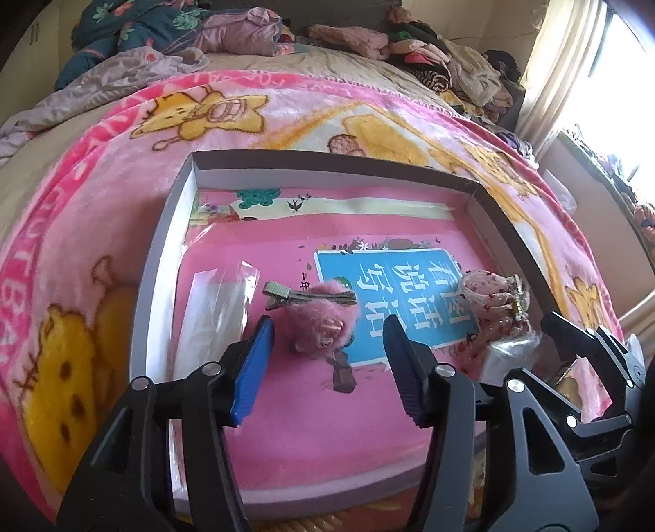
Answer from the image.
straight-line distance the pink fluffy hair clip @ 323,323 to the surface at 253,107: 345 mm.
the surface at 338,405 range from camera: 120 mm.
shallow grey box position in the image: 162,249
